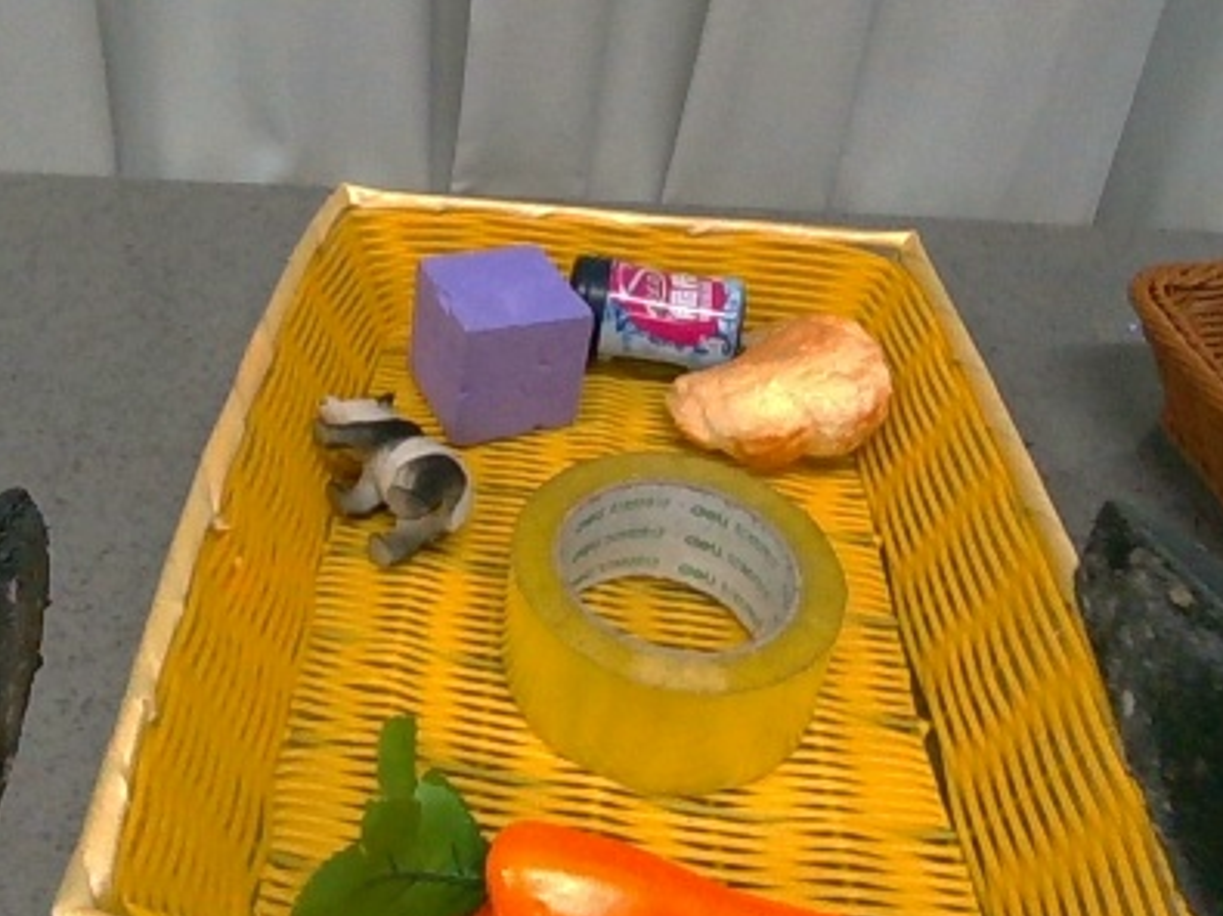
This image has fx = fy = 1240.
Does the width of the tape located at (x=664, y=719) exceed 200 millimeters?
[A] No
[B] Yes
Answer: A
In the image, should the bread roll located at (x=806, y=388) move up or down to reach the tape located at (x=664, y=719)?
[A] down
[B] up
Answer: A
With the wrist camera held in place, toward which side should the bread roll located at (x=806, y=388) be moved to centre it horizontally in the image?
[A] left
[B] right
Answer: A
